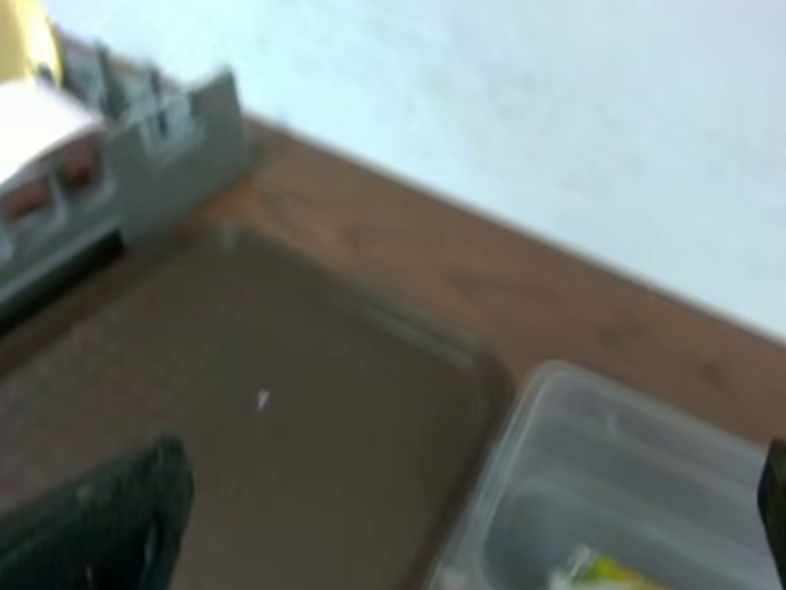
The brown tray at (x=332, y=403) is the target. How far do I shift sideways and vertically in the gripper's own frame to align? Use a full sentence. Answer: In the end effector's frame, pointing the fingers straight at the brown tray at (x=332, y=403) calls for a shift of 3.6 inches to the left and 6.6 inches down.
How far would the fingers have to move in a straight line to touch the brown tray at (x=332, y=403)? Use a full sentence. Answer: Distance from the claw tips to the brown tray at (x=332, y=403) is estimated at 12.3 inches.
